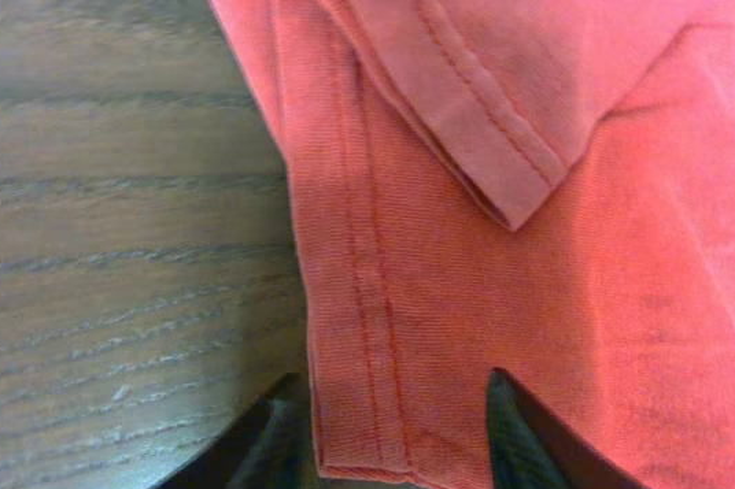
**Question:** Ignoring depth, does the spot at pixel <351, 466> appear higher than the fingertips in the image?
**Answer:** No

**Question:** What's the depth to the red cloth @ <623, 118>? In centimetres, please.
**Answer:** Approx. 10 centimetres

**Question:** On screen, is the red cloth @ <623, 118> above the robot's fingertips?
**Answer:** Yes

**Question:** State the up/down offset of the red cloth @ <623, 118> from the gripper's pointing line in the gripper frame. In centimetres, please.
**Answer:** 5 centimetres up

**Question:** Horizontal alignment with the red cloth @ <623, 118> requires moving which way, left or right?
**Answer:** Right

